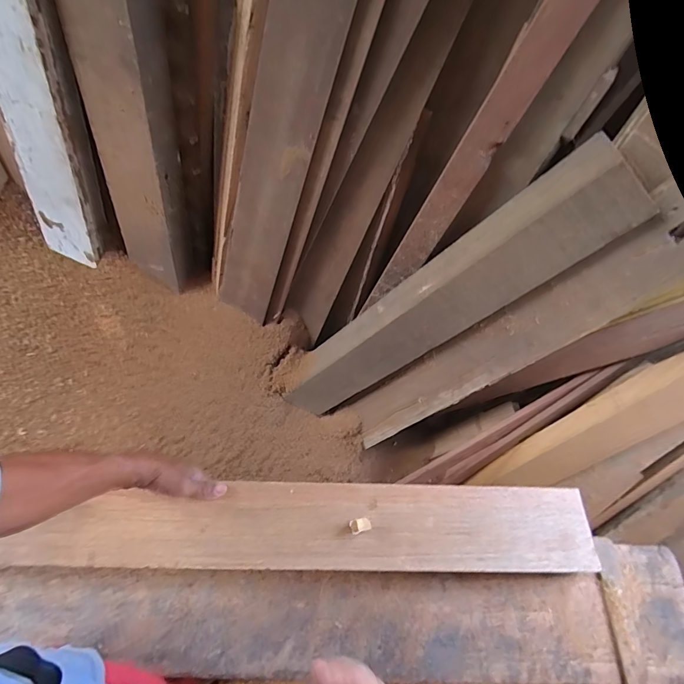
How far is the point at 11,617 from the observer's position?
1.816 ft

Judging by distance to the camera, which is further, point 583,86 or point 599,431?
point 599,431

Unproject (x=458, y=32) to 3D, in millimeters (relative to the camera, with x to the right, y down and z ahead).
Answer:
(153, -405, 518)

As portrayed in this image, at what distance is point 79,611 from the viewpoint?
56.3cm

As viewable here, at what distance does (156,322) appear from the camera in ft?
2.786

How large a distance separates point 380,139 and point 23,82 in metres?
0.521

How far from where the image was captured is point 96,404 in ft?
2.898

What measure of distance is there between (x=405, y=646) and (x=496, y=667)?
13.1cm

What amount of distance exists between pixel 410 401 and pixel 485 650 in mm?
446

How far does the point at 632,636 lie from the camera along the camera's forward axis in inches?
23.06

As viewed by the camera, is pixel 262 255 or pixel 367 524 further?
pixel 262 255

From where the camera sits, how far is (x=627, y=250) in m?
0.590

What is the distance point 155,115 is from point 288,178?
0.203 m

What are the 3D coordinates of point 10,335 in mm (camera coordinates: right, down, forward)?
(-714, -15, 855)

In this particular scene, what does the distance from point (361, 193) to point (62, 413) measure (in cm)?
80.0

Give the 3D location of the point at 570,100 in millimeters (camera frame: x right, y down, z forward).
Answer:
(300, -316, 520)

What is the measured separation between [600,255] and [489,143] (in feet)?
0.801

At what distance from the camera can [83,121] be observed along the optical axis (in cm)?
61.2

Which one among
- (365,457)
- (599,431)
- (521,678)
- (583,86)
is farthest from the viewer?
(365,457)

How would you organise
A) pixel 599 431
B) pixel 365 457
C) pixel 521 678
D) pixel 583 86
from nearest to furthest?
pixel 583 86, pixel 521 678, pixel 599 431, pixel 365 457

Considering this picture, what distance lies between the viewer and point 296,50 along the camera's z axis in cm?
50.4

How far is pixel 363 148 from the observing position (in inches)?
24.18
